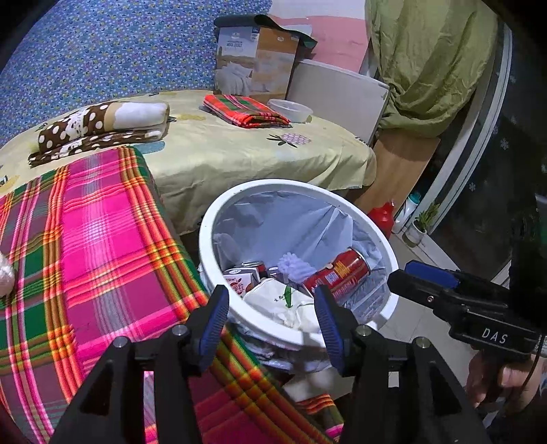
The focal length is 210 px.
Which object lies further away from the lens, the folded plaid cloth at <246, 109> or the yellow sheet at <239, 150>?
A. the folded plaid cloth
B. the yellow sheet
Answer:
A.
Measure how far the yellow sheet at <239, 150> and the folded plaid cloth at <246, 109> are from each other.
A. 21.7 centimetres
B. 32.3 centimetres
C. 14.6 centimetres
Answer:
B.
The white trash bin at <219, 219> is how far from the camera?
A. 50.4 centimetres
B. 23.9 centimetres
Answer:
B.
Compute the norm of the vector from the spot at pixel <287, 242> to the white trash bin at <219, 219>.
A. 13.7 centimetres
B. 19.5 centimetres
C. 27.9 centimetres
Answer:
A.
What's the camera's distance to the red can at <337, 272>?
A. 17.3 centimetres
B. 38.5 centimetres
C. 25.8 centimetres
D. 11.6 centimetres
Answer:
C.
